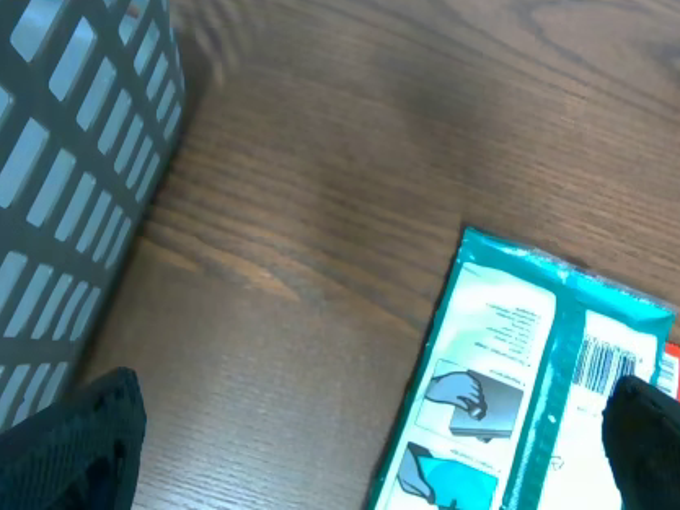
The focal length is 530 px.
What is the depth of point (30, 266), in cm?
17.5
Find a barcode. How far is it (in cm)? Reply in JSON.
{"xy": [604, 360], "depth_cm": 30.6}
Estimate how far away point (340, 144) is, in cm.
34.2
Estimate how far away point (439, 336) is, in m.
0.303
